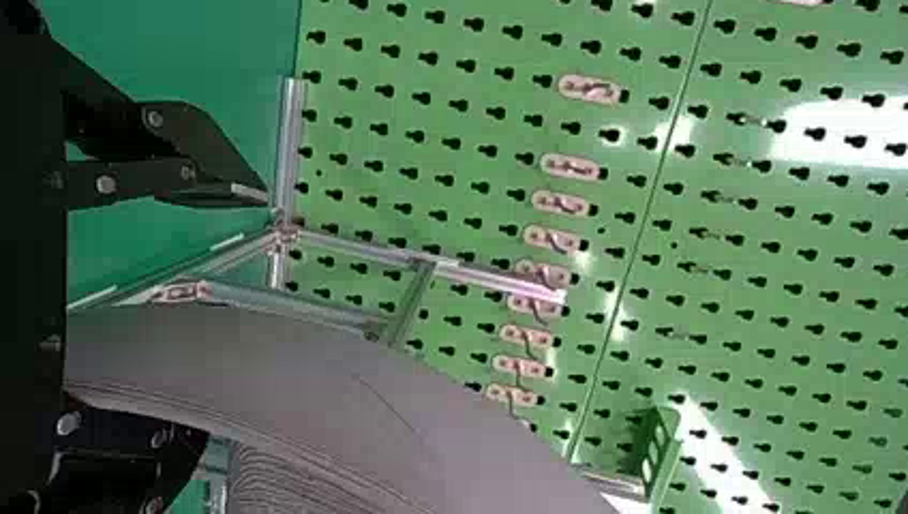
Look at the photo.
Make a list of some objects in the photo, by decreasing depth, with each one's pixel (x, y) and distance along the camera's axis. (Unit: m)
- green metal bracket: [654, 459]; 0.657 m
- green perforated metal panel: [722, 187]; 0.600 m

